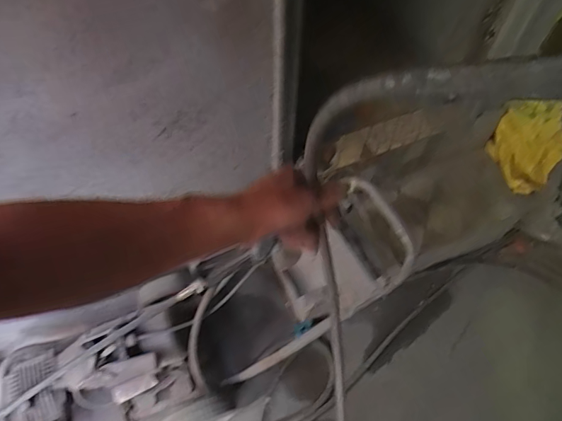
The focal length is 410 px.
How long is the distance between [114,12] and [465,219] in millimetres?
1172

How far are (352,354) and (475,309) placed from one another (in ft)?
1.405

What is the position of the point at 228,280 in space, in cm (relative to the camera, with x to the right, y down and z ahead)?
(-13.1, 17.6, 103.1)

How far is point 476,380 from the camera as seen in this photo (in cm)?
122.2

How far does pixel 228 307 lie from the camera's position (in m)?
1.322

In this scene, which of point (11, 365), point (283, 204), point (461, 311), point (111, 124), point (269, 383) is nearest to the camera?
point (283, 204)

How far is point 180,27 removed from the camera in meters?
0.680

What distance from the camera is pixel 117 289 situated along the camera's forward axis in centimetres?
36.4

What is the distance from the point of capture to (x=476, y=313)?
131.5 cm

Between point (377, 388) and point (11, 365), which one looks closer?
point (11, 365)

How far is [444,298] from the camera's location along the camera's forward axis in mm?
1352

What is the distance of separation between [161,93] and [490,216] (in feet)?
3.665

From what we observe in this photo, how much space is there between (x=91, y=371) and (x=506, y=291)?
49.16 inches

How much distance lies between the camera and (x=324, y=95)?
136.7 cm

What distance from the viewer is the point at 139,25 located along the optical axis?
25.49 inches

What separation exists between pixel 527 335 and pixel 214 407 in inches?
38.33

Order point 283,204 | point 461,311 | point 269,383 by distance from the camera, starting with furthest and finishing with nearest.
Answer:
point 461,311
point 269,383
point 283,204

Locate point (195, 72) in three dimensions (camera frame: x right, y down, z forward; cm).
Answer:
(-15.7, -25.4, 75.0)

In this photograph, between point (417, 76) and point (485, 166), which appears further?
point (485, 166)

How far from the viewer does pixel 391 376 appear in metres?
1.237

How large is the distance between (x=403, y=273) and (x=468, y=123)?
705mm

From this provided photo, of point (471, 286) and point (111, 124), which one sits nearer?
point (111, 124)

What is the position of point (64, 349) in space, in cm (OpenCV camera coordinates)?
(-53.2, 34.1, 100.6)
